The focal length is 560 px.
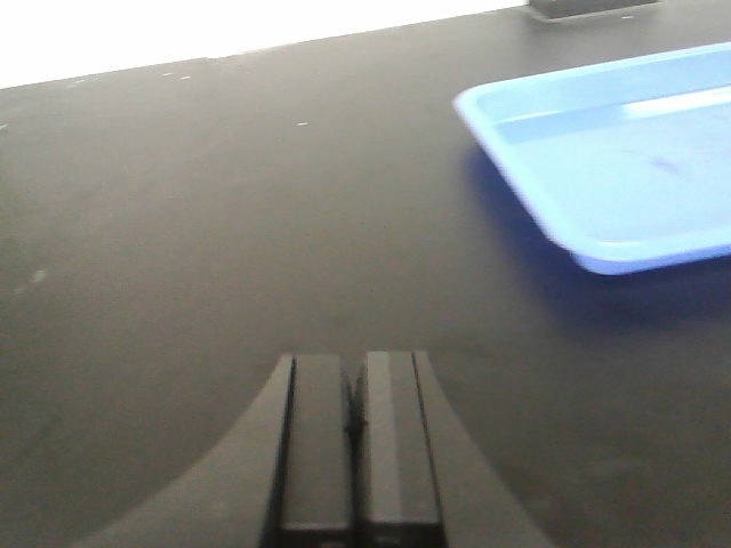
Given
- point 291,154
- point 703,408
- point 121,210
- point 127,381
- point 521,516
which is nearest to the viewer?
point 521,516

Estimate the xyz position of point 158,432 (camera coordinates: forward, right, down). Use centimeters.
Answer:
(26.5, -9.0, 8.5)

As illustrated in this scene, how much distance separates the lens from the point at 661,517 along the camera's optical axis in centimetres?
20.5

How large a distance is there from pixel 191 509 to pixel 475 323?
242 millimetres

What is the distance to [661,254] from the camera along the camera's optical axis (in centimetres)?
28.6

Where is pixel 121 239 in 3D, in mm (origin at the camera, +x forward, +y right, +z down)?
(408, -165, -8)

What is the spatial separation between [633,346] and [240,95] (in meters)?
0.48

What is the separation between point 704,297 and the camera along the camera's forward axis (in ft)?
0.94

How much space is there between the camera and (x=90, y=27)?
2.468 feet

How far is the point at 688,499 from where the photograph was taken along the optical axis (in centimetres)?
20.9

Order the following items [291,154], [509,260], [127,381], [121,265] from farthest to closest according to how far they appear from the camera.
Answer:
[291,154], [121,265], [509,260], [127,381]

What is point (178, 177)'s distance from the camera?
0.48 meters

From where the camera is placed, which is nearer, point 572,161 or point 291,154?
point 572,161

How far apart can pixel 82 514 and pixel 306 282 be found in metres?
0.16

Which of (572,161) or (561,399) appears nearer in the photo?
(561,399)

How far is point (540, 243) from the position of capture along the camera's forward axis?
0.34 metres

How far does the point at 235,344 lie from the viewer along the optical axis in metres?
0.30

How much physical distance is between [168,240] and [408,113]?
0.823ft

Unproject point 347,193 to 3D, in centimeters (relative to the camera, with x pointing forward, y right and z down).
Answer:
(42.1, -0.3, -4.2)

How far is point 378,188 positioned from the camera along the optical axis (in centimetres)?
42.0

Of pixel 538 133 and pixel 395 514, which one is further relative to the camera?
pixel 538 133

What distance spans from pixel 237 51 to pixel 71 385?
549mm

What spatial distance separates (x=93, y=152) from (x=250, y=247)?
0.26 meters
